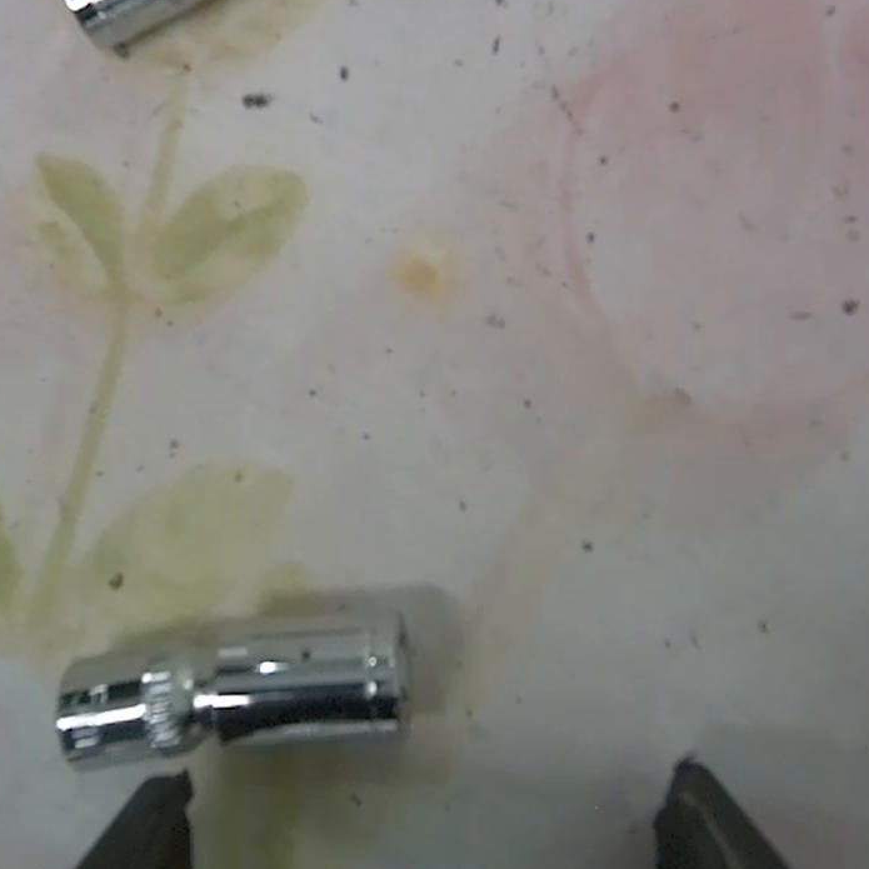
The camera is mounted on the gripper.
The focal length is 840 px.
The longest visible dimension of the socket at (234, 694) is 1.7 inches.
